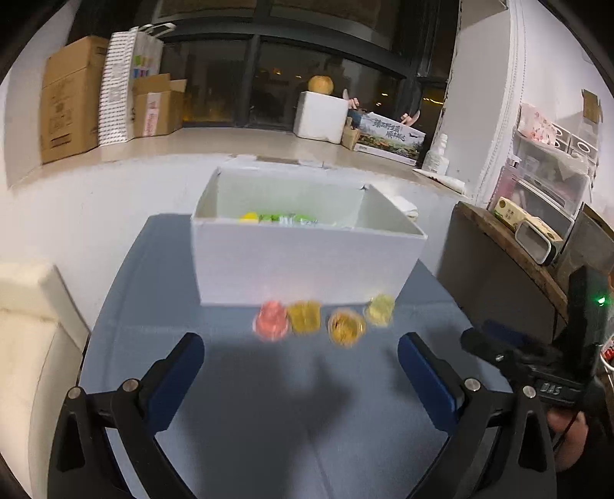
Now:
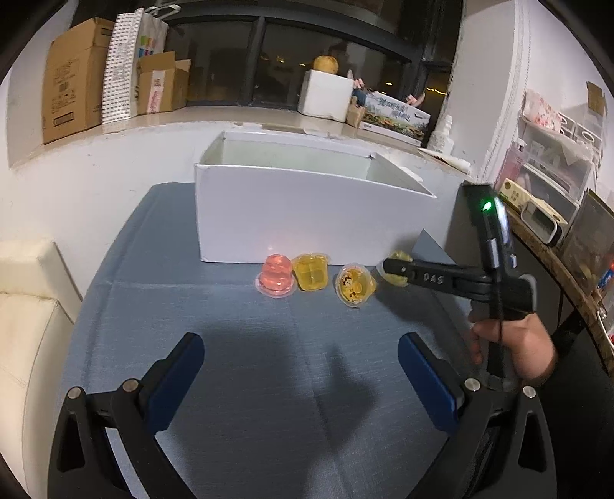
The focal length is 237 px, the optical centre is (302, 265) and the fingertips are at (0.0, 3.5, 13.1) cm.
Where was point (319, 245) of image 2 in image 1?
[312, 290]
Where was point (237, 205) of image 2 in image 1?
[233, 258]
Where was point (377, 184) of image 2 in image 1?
[368, 232]
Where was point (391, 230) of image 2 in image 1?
[382, 273]
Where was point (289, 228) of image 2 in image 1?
[283, 276]
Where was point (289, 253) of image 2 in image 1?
[283, 297]
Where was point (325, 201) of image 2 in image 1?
[318, 252]
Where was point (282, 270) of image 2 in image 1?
[277, 316]
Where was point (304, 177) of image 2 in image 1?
[296, 232]
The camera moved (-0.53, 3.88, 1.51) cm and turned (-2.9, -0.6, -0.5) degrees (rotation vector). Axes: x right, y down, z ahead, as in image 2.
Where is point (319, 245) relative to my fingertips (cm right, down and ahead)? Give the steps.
In image 1: (312, 290)
Lens distortion: small
Corrected for the turn = (312, 290) rotated by (2.9, 0.6, 0.5) degrees = (314, 278)
Disparity in y = 278 - 245 = 33 px
Pixels from centre = 278 - 265 = 13 px
Depth = (focal length * move down - pixels from centre * move ahead) / disparity = (237 * 3.88 - 13 * 1.51) / 33 = (919.56 - 19.63) / 33 = 899.93 / 33 = 27.3 cm
Right of the camera = (x - centre x) * depth / focal length = (319 - 302) * 27.3 / 237 = 2.0 cm
Down from the camera = (y - centre y) * depth / focal length = (245 - 265) * 27.3 / 237 = -2.3 cm
From the fingertips = (right, down, depth) - fingertips = (2.0, -2.3, 27.3) - (0.0, 3.5, 13.1) = (2.0, -5.8, 14.2) cm
Is that point where the fingertips would close? no
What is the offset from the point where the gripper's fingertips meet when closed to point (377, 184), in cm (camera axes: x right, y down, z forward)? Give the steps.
In image 1: (368, 232)
Lens distortion: too large to triangulate
Depth by eye: about 23.5 cm
Right of the camera: about 8.1 cm
Down from the camera: about -8.8 cm
From the fingertips = (right, down, depth) - fingertips = (8.1, -8.8, 23.5) - (0.0, 3.5, 13.1) = (8.1, -12.3, 10.4) cm
Is that point where the fingertips would close? no
